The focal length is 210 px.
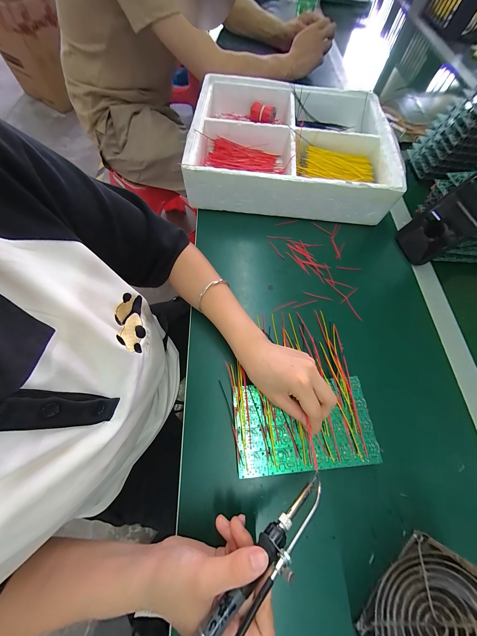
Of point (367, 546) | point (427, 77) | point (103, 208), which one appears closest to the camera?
point (103, 208)

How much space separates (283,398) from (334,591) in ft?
0.660

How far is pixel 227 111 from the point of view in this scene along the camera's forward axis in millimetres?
516

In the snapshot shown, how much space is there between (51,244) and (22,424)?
13.5 centimetres

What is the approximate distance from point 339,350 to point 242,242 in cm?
26.3

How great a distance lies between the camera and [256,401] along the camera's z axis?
27.9cm

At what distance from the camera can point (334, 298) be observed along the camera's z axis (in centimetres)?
35.9

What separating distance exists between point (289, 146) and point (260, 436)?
0.495 metres

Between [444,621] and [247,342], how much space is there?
0.284 meters

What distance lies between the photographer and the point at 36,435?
0.513 ft

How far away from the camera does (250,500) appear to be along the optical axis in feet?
0.842

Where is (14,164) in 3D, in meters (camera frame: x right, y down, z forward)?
(-0.154, -0.105, 0.147)

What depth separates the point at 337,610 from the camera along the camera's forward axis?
218 millimetres

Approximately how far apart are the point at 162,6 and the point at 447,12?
115.7cm

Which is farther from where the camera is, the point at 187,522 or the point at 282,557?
the point at 187,522

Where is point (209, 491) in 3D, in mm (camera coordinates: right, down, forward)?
(-36, 213, 263)

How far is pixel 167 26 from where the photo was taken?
0.468 m

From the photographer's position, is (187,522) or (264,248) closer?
(187,522)

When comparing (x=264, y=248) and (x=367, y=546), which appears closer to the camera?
(x=367, y=546)

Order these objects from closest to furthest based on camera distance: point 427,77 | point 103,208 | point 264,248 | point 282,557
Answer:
1. point 282,557
2. point 103,208
3. point 264,248
4. point 427,77

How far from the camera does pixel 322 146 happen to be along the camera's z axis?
437 mm

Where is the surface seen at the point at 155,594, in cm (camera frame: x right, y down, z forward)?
(-6.9, 23.2, 17.9)

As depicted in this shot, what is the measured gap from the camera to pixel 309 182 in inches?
13.85
